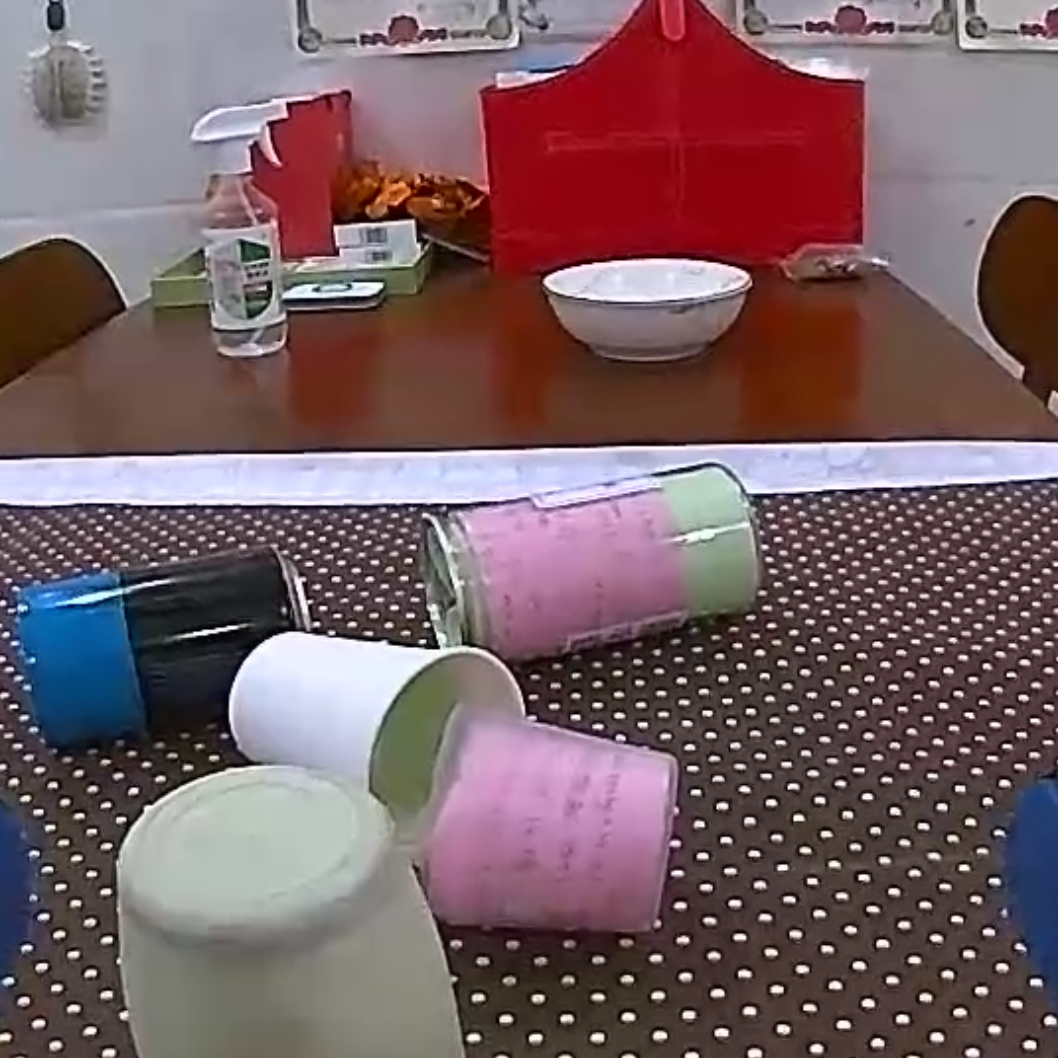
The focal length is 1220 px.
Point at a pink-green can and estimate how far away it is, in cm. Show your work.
Position in the image: (591, 561)
Edges: (580, 492), (607, 643)
Size in the image = sqrt((607 - 580)^2 + (643 - 492)^2) = 153 px
Real size: about 6.3 cm
Depth = focal length * real size / size in the image = 1220 * 6.3 / 153 = 50.2 cm
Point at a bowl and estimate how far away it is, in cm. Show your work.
Position in the image: (644, 304)
Edges: (553, 311), (741, 311)
Size in the image = 741 - 553 = 188 px
Real size: about 14.8 cm
Depth = focal length * real size / size in the image = 1220 * 14.8 / 188 = 96.0 cm
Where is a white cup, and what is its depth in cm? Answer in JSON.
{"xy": [364, 709], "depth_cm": 37.0}
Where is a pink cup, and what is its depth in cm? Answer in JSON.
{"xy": [551, 828], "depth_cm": 33.0}
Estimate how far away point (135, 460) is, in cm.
77.5
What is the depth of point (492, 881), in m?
0.330
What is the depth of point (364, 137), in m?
1.485
